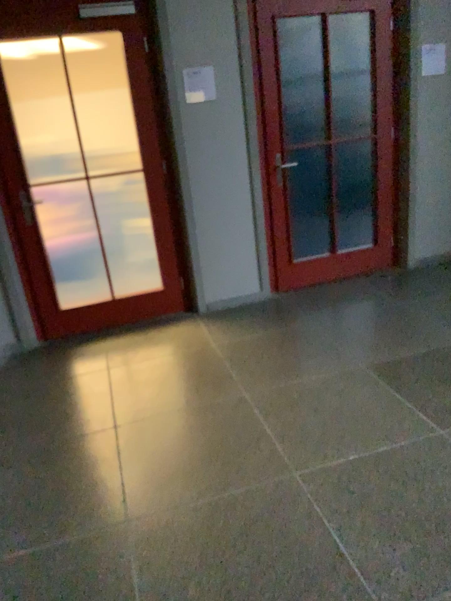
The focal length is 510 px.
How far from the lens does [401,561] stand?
163 centimetres

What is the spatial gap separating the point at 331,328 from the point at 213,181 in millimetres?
1335

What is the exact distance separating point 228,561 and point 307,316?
2104mm

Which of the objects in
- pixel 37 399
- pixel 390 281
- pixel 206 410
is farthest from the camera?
pixel 390 281

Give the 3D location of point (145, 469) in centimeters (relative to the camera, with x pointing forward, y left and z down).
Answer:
(220, 34, 76)

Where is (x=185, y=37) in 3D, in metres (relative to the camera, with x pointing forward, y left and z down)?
(3.30, 0.25, -1.67)

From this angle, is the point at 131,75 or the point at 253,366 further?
the point at 131,75

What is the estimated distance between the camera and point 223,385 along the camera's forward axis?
9.27 ft

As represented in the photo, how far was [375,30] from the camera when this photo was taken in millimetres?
3717

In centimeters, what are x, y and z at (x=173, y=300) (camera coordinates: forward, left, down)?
(388, 39, 5)

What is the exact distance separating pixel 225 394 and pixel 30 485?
3.42 ft

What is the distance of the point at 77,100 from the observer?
3.32 metres

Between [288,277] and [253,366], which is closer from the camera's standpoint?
[253,366]

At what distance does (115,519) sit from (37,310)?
6.69ft

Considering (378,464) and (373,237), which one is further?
(373,237)

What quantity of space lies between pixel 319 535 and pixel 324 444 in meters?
0.51

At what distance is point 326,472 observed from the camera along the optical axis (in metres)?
2.05

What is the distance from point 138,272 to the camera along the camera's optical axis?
3744 mm

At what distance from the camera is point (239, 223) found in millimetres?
3779

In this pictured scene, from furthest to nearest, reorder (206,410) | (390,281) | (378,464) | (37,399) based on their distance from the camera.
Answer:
1. (390,281)
2. (37,399)
3. (206,410)
4. (378,464)

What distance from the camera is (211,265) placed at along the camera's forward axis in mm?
3818

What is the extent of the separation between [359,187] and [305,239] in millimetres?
598

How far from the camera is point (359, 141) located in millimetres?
3955
